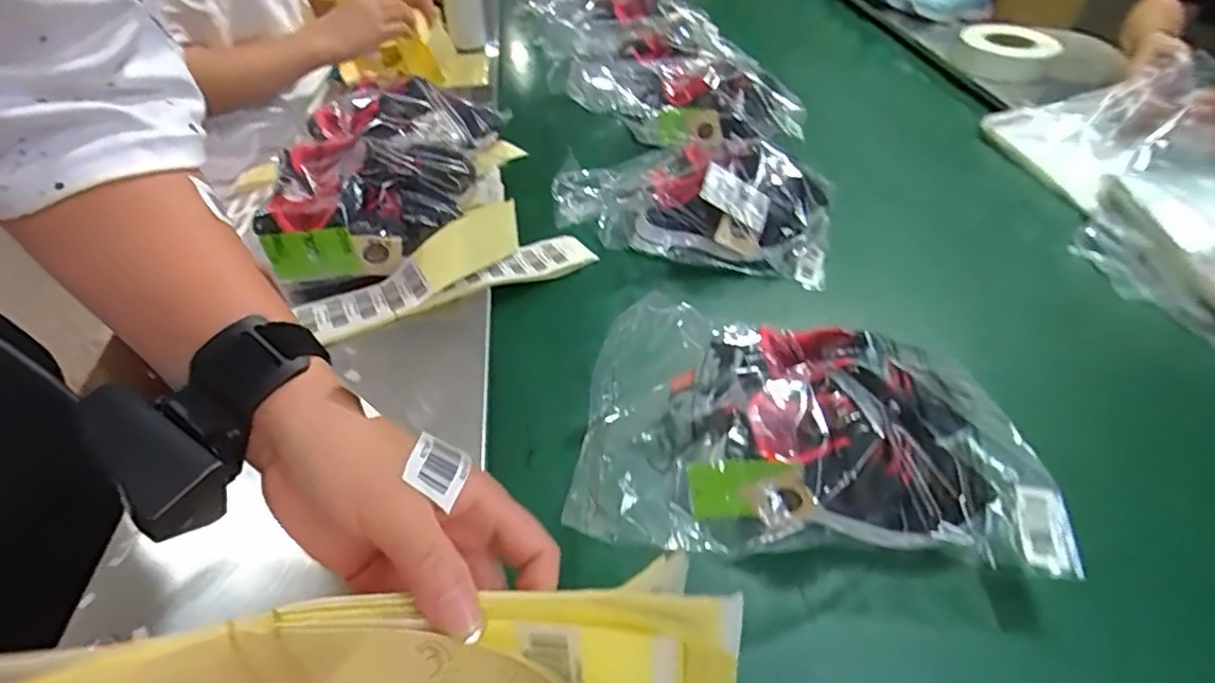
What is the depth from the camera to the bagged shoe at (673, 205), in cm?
71.0
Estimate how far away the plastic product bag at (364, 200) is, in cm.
66.7
